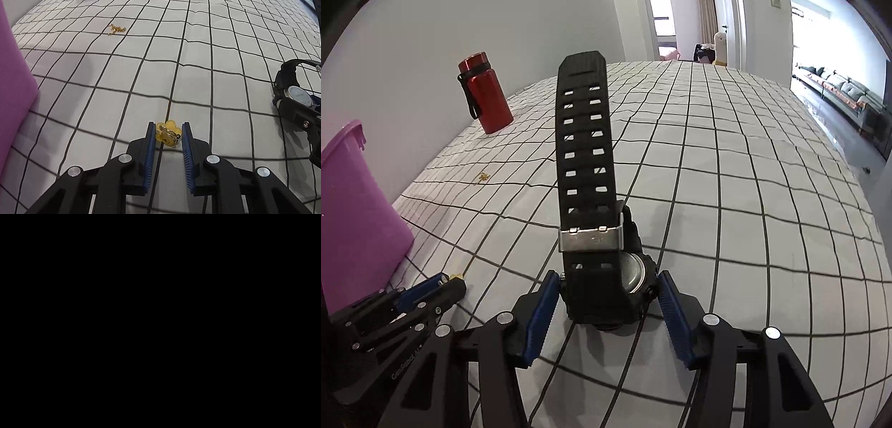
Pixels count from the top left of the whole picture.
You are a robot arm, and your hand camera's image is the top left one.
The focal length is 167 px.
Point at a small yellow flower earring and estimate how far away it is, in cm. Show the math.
Pixel: (168, 133)
Endpoints: (168, 146), (169, 119)
Size in the image = sqrt((169 - 168)**2 + (146 - 119)**2) = 27 px
Physical size ~ 2.1 cm
Distance from the camera = focal length * physical size / size in the image = 167 * 2.1 / 27 = 13.0 cm
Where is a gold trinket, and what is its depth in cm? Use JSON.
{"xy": [116, 29], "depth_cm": 22.3}
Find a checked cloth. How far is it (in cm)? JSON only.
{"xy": [196, 39], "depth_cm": 21.3}
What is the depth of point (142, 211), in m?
0.090
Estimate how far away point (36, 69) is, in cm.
17.0
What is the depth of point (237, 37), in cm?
22.7
